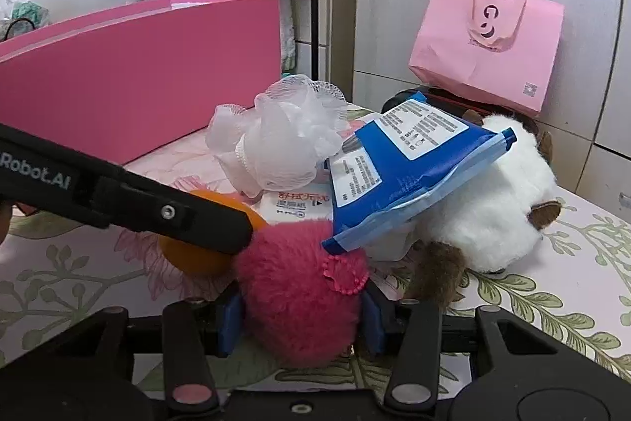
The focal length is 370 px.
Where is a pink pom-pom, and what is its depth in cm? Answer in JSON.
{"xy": [300, 291], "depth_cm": 12.1}
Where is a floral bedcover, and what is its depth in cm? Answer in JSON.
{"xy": [594, 289], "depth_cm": 16.1}
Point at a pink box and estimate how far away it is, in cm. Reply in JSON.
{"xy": [135, 93], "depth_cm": 25.2}
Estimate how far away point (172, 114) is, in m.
0.287
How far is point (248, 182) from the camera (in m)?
0.207
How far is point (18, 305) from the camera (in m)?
0.151
